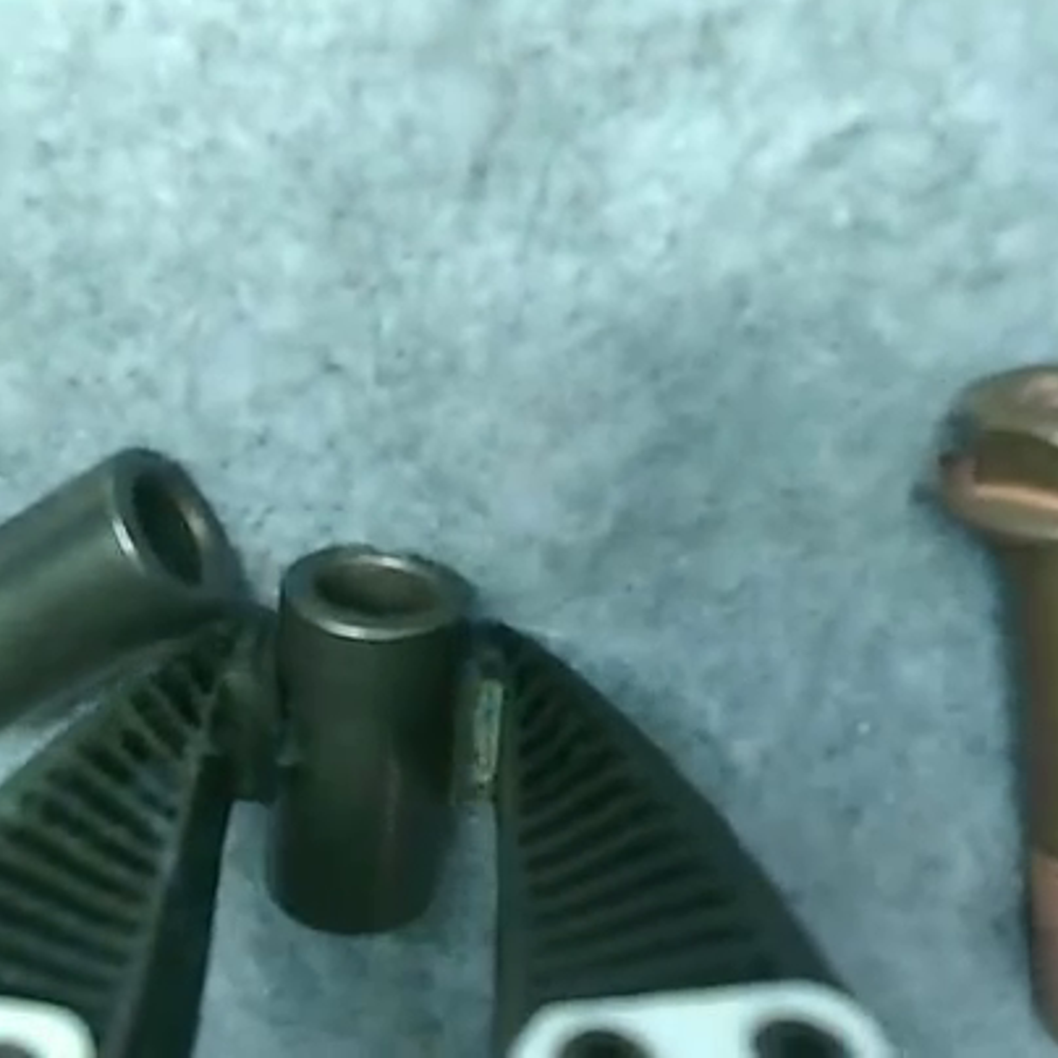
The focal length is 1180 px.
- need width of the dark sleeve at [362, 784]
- 1.8cm
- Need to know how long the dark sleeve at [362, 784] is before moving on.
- 3.5cm
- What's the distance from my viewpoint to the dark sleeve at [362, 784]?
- 10.6cm
